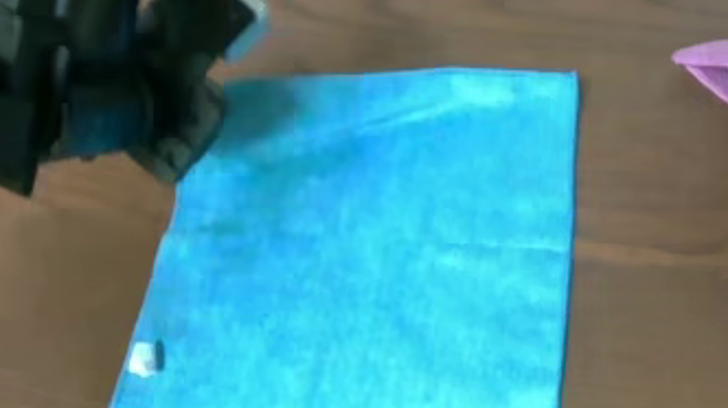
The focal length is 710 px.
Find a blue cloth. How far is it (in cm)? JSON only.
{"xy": [354, 310], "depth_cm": 49.7}
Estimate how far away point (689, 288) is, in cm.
47.3
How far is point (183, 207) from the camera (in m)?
0.56
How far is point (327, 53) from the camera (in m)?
0.61
